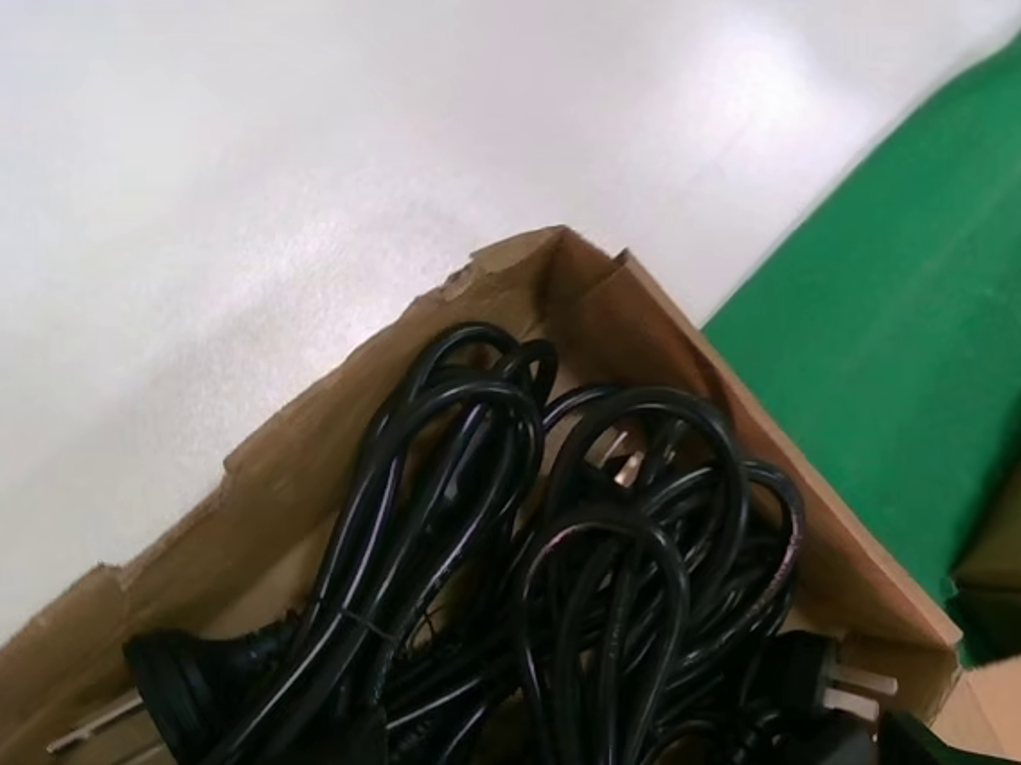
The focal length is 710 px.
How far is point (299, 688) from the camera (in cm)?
17.9
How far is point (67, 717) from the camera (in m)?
0.173
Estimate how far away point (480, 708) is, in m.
0.201
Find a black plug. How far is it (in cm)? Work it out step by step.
Position in the image: (800, 674)
Edge pixels: (752, 662), (895, 691)
Size in the image = sqrt((895 - 752)^2 + (691 - 662)^2) = 146 px
Actual size: about 5.0 cm
Depth = focal length * actual size / size in the image = 710 * 5.0 / 146 = 24.3 cm
